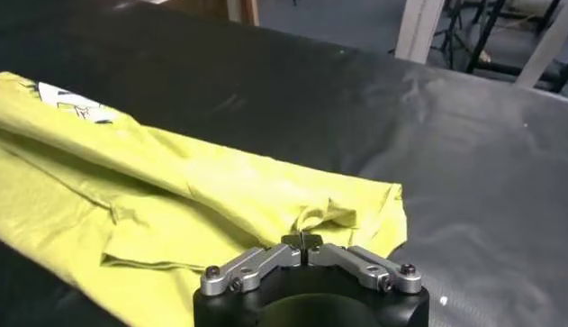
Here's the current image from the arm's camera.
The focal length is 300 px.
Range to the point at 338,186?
About 29.8 centimeters.
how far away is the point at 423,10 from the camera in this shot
About 96.9 centimeters.
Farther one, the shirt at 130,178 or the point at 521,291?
The shirt at 130,178.
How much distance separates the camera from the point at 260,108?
About 40.8 centimeters.
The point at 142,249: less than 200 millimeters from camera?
No.
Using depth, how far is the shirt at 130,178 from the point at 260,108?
About 18.6 centimeters.
